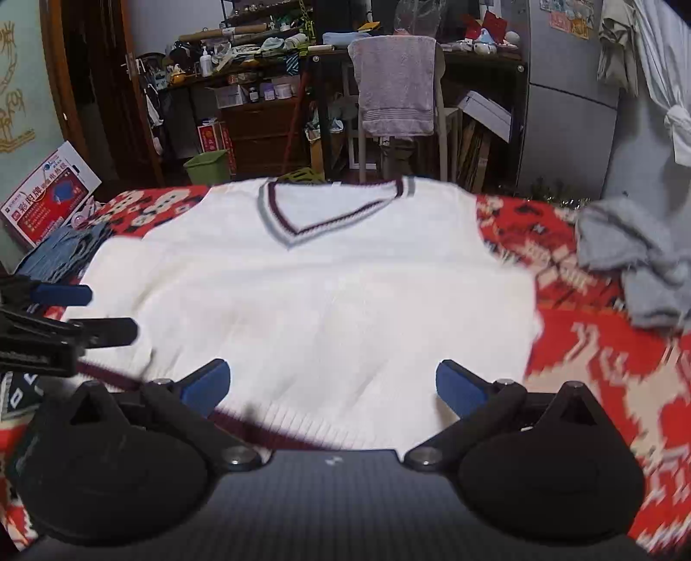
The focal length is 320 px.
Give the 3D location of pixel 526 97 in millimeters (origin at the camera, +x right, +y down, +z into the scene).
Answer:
(858, -830, 1056)

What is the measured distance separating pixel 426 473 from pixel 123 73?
2489 mm

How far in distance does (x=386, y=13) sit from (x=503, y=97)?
0.744 meters

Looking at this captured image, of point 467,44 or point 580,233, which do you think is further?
point 467,44

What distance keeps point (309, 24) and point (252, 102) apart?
565mm

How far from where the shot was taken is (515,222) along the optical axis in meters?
0.353

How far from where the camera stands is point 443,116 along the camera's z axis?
992mm

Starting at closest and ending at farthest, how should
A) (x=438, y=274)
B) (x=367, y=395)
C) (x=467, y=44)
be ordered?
(x=367, y=395), (x=438, y=274), (x=467, y=44)

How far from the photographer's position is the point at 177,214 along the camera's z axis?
1.470 feet

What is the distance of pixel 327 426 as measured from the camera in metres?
0.177

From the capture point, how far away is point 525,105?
42.64 inches

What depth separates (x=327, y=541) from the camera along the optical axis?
1.38 inches

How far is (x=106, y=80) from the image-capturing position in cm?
174.9

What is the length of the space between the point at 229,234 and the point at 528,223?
0.371 metres

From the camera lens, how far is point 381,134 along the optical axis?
3.470 ft

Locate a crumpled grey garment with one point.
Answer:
(639, 268)

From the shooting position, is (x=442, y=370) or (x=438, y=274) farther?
(x=438, y=274)

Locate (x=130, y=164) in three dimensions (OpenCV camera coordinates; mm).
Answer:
(-1761, -1039, 2237)
